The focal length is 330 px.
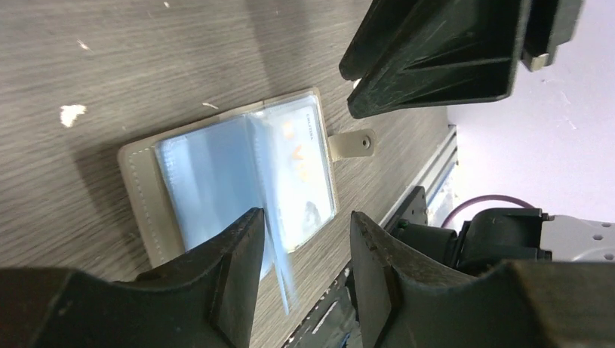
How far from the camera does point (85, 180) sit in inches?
5.15

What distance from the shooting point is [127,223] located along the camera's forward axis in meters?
0.144

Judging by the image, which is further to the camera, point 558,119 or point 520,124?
point 520,124

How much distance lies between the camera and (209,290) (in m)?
0.069

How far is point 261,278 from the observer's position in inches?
7.90

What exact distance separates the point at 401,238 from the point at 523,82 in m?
0.341

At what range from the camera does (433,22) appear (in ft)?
0.443

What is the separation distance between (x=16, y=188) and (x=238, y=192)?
0.090 metres

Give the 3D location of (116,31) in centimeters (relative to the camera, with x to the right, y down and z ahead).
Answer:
(-8.0, -6.0, 13.7)

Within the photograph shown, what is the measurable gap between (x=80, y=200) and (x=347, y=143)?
0.183m

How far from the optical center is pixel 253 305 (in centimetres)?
12.1

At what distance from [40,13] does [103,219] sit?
0.079 meters

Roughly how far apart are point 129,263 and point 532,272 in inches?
6.14

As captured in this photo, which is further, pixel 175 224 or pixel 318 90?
pixel 318 90

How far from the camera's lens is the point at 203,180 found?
156 millimetres

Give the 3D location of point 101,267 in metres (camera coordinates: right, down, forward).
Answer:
(-0.087, 0.040, 0.137)

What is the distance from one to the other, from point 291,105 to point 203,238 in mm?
102

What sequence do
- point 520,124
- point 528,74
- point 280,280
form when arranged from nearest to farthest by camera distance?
point 280,280 → point 528,74 → point 520,124

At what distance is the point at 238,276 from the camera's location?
95mm

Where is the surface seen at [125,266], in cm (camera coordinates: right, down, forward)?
(-8.1, 4.1, 14.5)

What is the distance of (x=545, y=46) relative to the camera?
0.464 ft

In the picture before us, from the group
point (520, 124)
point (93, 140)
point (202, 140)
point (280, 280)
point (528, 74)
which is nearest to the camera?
point (93, 140)

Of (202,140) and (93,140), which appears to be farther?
(202,140)
